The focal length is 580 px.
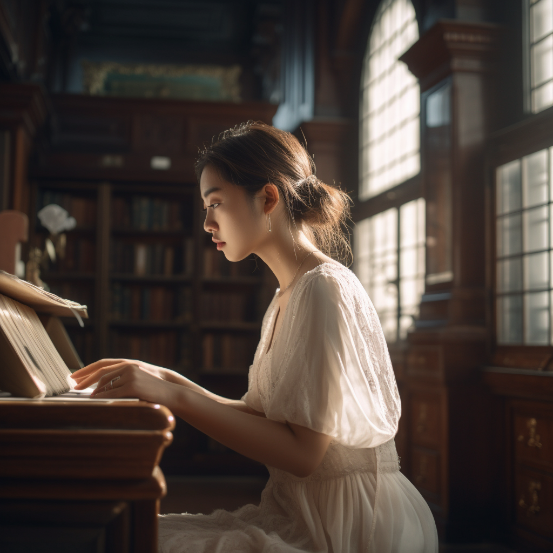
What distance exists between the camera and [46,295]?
111cm

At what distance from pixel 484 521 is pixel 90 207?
390cm

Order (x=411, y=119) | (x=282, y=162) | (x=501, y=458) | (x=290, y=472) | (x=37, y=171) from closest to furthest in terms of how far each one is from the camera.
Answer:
(x=290, y=472), (x=282, y=162), (x=501, y=458), (x=411, y=119), (x=37, y=171)

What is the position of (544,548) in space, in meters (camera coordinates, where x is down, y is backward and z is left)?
(1.17, -2.46, -1.15)

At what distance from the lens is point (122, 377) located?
2.75 feet

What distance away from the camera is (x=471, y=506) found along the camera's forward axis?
9.64 ft

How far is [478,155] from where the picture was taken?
3227mm

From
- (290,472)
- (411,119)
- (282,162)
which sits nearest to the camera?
(290,472)

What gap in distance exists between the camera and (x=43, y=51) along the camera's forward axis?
16.6ft

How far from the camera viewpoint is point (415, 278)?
3889mm

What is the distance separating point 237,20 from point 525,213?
435 centimetres

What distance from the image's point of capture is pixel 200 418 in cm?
90

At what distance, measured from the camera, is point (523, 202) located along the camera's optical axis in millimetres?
2963

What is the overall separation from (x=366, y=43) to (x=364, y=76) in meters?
0.28

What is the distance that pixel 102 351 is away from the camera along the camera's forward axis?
4.90m

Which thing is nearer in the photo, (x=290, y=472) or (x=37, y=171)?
(x=290, y=472)

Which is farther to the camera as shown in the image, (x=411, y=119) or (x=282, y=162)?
(x=411, y=119)

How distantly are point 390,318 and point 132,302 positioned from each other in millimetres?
2265

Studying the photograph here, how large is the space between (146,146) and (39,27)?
1.28 metres

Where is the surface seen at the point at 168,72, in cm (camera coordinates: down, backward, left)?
(-208, -585, 110)

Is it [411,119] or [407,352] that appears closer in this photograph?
[407,352]

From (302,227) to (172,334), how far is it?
13.2 feet

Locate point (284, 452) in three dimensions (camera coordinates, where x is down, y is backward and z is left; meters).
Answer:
(0.28, -0.92, -0.01)
